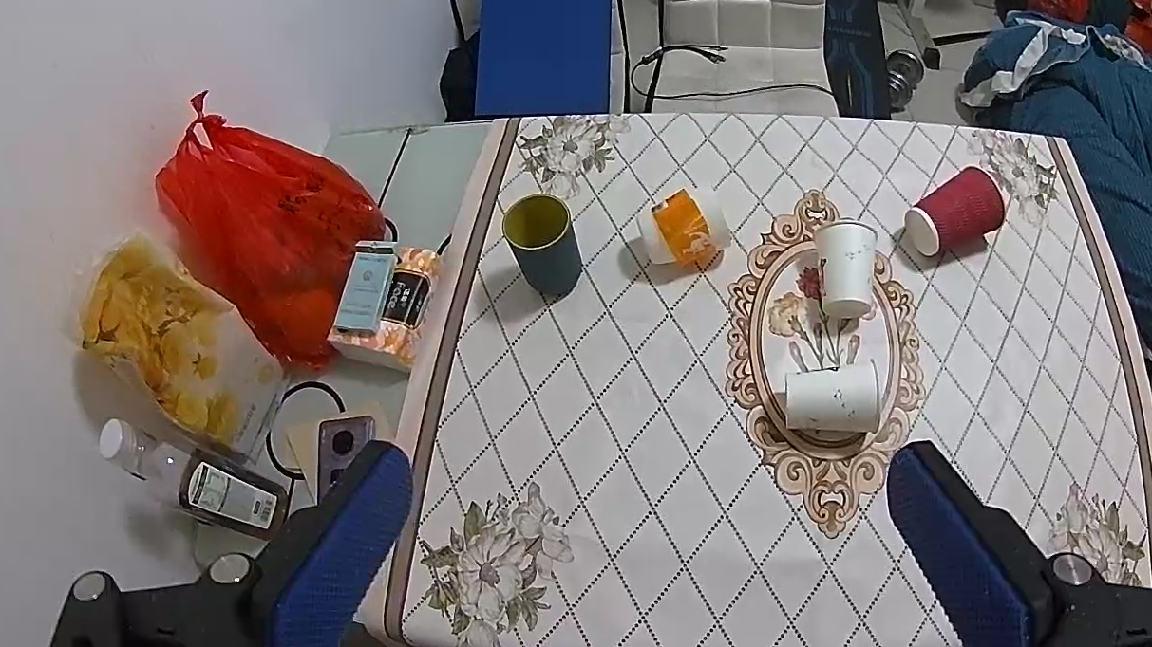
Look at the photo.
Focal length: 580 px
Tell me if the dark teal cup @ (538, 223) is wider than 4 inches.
No.
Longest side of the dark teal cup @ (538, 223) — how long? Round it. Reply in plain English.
End to end, the dark teal cup @ (538, 223) spans about 5 inches.
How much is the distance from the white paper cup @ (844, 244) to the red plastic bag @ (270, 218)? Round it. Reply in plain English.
As the crow flies, the white paper cup @ (844, 244) to the red plastic bag @ (270, 218) is 25 inches.
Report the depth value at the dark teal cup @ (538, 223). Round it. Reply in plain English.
The dark teal cup @ (538, 223) has a depth from the camera of 24 inches.
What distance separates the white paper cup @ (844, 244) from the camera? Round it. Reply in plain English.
The estimated depth of the white paper cup @ (844, 244) from the camera is 23 inches.
